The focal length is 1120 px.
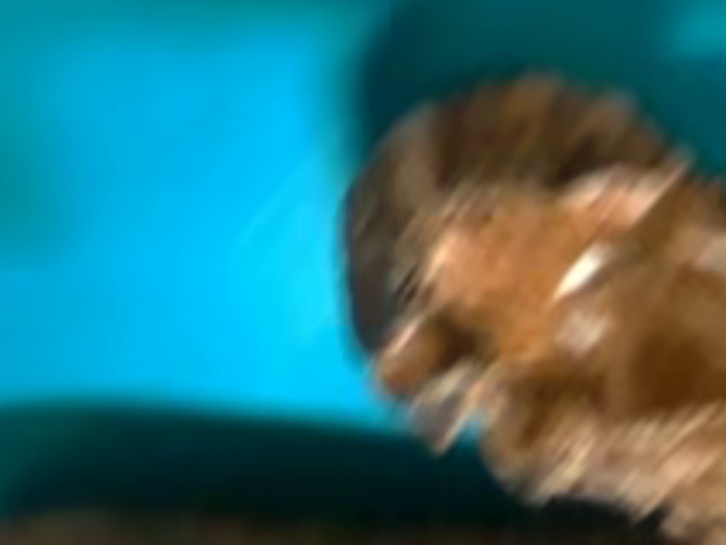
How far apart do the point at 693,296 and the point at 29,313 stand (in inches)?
2.85

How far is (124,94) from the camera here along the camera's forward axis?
0.364 feet

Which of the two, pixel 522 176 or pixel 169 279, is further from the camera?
pixel 169 279

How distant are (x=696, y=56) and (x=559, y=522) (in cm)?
5.8

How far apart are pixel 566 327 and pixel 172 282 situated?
4.5 cm

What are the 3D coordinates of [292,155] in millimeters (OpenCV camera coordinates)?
(-7, -12, 114)

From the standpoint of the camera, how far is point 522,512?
0.136 metres

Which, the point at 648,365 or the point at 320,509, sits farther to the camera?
the point at 320,509

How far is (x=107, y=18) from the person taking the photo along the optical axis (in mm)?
107

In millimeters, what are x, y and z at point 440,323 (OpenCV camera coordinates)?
(7, 5, 103)

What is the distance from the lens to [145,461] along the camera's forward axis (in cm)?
13.7

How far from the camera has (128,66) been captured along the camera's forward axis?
0.360 feet

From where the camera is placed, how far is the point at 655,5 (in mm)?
104

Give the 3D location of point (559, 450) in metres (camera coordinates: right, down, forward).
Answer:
(0.019, 0.017, 0.107)

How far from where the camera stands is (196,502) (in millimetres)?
140

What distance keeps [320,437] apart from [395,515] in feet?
0.048

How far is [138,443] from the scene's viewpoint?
13.6 centimetres

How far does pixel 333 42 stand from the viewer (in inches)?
4.23

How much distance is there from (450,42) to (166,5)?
27 mm

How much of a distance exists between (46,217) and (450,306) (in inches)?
1.80

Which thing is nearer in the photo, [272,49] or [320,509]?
[272,49]
